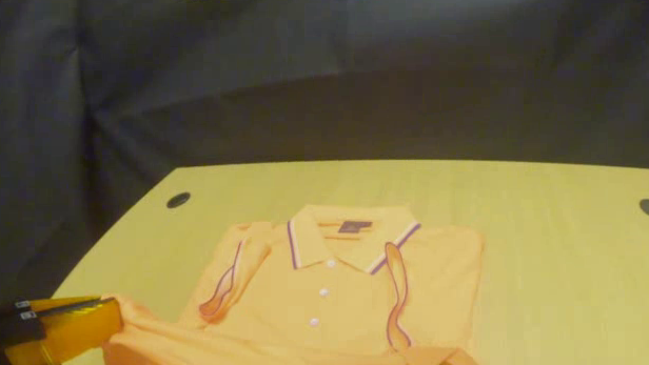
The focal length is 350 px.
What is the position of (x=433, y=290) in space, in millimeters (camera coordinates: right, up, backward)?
(106, -123, -306)

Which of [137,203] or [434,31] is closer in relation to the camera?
[434,31]

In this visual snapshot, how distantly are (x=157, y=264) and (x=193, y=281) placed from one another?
10.2cm

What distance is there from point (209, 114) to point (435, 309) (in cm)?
63.5

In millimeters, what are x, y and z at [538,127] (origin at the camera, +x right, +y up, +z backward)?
(354, 119, -482)

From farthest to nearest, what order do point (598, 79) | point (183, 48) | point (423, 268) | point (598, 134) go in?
point (183, 48) → point (598, 134) → point (598, 79) → point (423, 268)

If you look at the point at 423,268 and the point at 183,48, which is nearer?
the point at 423,268

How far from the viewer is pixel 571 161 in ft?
1.589

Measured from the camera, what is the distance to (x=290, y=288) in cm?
36.5

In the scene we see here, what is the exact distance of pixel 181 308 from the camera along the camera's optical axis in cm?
37.0

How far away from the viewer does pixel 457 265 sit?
32.8 cm

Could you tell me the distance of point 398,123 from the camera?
22.61 inches

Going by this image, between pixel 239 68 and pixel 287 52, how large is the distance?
111mm

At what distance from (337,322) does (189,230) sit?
13.27 inches

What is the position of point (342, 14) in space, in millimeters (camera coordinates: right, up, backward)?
(8, 326, -511)

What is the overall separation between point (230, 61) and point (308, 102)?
0.658 ft

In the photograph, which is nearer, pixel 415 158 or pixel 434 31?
pixel 434 31

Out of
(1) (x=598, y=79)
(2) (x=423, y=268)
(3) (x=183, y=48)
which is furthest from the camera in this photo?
(3) (x=183, y=48)

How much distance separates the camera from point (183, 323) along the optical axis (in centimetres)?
33.8

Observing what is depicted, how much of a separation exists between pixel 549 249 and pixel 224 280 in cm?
39.0

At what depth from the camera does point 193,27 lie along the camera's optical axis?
2.017 ft

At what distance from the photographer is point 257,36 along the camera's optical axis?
0.582 metres

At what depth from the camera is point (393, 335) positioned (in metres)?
0.272
